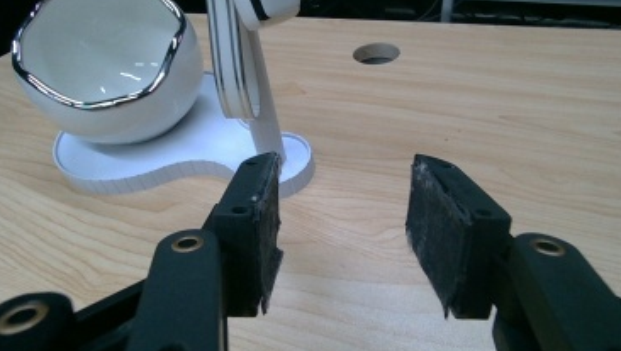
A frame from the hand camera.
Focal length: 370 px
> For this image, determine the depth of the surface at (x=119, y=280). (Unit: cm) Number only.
23.0
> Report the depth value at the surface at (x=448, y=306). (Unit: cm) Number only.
8.2
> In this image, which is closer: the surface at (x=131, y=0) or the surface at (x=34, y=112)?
surface at (x=131, y=0)
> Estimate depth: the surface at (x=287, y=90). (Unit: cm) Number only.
36.5
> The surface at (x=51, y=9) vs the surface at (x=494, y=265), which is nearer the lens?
surface at (x=494, y=265)
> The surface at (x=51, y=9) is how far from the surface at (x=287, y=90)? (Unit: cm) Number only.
19.9
